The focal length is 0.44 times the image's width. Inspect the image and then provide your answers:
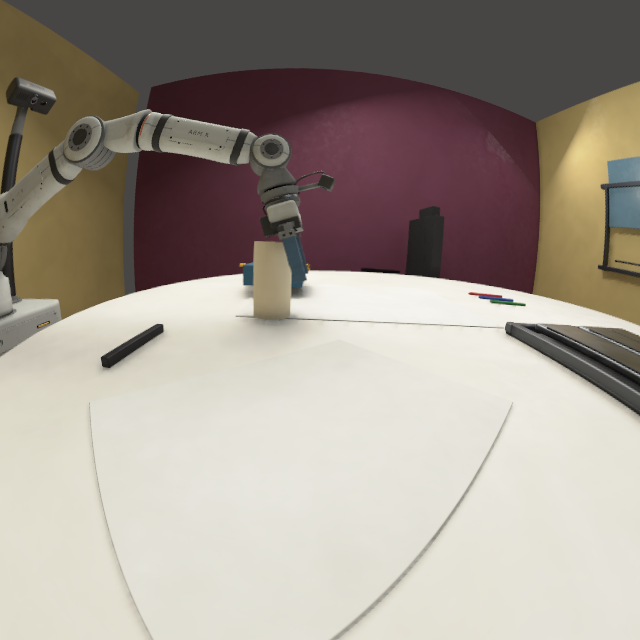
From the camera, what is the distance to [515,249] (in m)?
2.337

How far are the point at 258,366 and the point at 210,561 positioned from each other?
0.764 feet

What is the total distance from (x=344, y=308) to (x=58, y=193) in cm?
229.6

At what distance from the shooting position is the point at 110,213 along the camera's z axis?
2022mm

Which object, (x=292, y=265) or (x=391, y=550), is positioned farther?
(x=292, y=265)

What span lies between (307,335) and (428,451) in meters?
0.290

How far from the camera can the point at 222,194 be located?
218.8 centimetres

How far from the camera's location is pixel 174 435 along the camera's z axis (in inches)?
7.20

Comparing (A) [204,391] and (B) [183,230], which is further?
(B) [183,230]

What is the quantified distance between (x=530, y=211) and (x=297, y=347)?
3.100 meters

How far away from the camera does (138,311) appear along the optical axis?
533 mm

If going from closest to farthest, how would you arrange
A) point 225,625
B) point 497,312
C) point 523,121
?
point 225,625 → point 497,312 → point 523,121

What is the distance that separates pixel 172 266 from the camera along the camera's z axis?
2338mm

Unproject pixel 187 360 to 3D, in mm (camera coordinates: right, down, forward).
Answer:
(-163, 50, 322)

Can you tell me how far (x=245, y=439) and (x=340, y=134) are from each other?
2.526 metres

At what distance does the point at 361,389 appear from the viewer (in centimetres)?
27.7

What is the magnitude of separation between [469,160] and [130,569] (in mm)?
2996

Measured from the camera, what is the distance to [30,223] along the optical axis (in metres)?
1.114

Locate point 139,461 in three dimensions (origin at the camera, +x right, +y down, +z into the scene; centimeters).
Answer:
(-12.2, 9.6, 14.9)

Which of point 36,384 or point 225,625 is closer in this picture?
point 225,625

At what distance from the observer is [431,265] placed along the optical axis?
170.8 cm

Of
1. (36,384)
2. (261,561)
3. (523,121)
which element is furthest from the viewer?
(523,121)

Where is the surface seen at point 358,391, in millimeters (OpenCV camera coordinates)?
(38, 71, 273)
